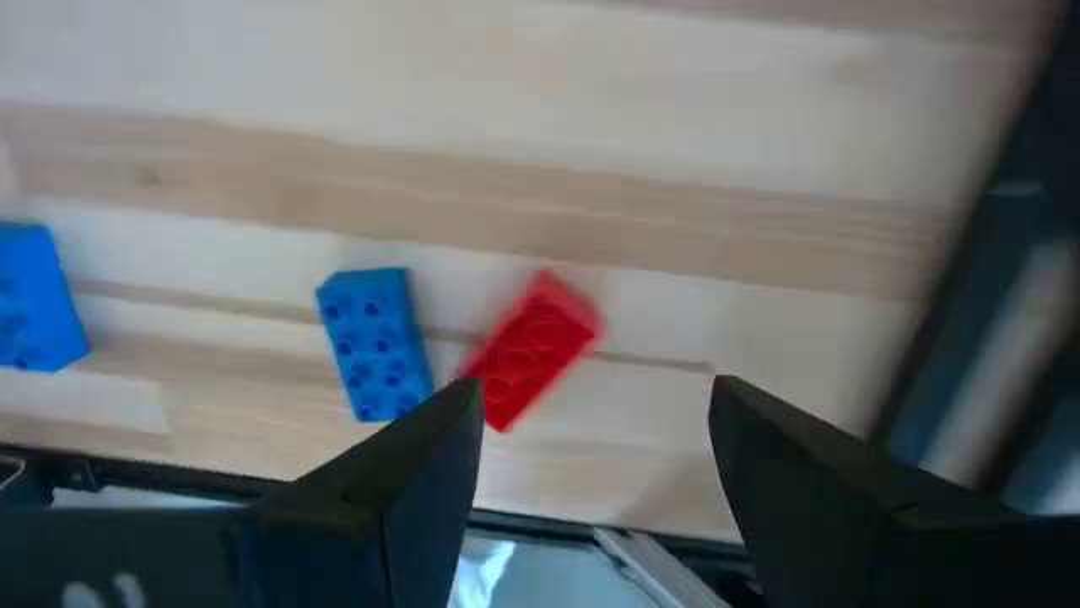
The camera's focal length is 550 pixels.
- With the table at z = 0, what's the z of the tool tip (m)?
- 0.116m
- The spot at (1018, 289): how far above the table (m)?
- 0.017m
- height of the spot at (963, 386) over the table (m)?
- 0.016m
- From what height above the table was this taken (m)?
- 0.204m
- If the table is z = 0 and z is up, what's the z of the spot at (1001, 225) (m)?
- 0.018m
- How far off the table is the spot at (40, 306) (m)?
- 0.015m
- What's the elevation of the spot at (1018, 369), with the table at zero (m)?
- 0.016m
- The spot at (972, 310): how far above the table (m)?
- 0.017m
